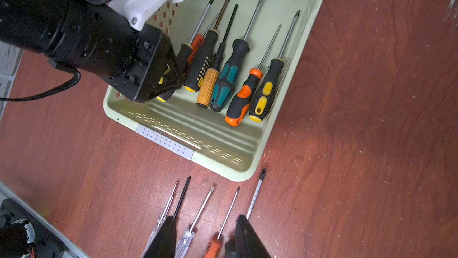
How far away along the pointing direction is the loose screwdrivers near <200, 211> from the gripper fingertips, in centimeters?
~12.1 cm

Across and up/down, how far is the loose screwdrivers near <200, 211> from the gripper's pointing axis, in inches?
left by 0.6 in; down by 5.3 in

